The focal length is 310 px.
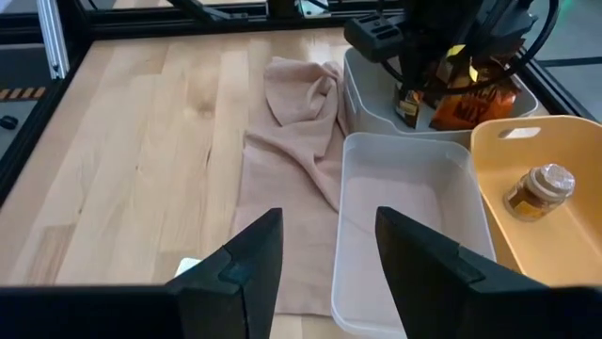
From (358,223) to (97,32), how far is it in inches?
22.24

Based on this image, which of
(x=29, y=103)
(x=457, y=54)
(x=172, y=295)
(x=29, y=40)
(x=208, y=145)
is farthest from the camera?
(x=29, y=40)

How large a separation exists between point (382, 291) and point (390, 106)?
253 millimetres

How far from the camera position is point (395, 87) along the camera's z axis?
426 millimetres

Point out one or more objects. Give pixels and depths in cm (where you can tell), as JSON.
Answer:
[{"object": "clear plastic tray", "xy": [384, 190]}, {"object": "beige cloth", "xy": [293, 160], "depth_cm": 37.3}, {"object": "small round jar", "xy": [538, 191], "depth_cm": 30.0}, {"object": "wooden table", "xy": [133, 141], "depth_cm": 40.0}, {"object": "yellow tray", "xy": [574, 141], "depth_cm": 32.7}, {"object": "grey tray", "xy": [372, 108]}]

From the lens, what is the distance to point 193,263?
30.3 cm

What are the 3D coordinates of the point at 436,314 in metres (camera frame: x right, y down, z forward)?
(0.030, 0.032, 0.067)

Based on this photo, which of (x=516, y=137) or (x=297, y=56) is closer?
(x=516, y=137)

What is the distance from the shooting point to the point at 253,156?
14.91 inches

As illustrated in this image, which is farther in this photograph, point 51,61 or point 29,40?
point 29,40

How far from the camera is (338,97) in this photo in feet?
1.306

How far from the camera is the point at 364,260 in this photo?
0.303 metres

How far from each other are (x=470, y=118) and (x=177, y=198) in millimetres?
349

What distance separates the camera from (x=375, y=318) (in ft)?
0.892

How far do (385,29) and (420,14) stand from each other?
0.123ft

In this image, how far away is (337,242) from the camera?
0.307 metres

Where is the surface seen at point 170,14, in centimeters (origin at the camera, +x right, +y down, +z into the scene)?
(-24.4, -28.8, 56.0)

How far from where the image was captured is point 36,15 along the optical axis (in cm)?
55.5
